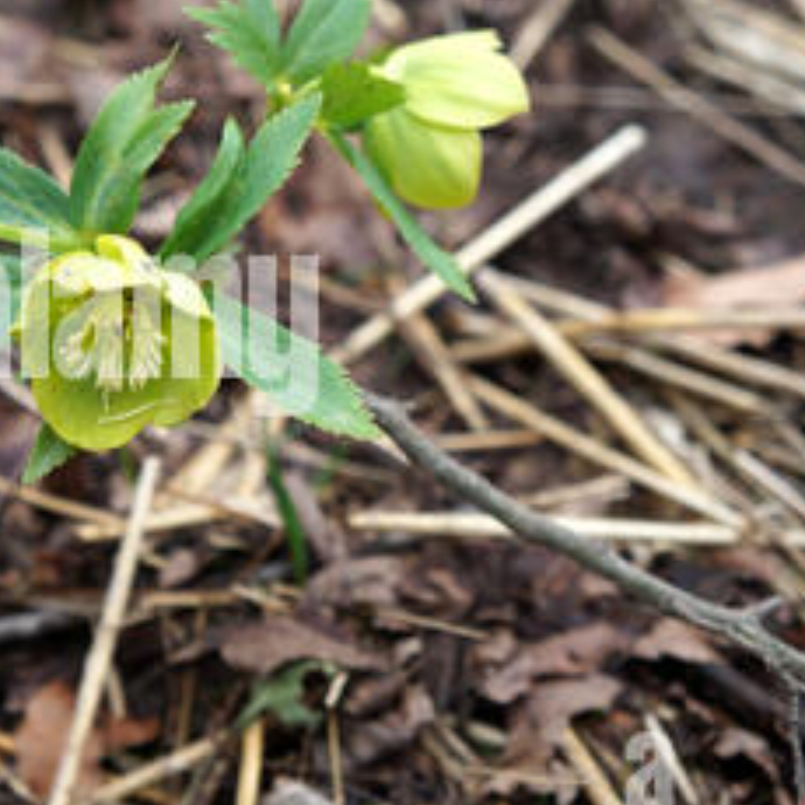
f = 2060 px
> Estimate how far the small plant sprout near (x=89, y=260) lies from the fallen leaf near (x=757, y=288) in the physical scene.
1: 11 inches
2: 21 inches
1
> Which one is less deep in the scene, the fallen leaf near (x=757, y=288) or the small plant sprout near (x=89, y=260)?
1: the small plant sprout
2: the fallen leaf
1
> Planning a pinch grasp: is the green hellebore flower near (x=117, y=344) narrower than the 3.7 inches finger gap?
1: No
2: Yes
2
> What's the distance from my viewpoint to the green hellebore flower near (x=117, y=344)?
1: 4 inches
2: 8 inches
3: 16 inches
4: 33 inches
3
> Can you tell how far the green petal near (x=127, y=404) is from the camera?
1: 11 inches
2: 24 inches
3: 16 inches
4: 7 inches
3
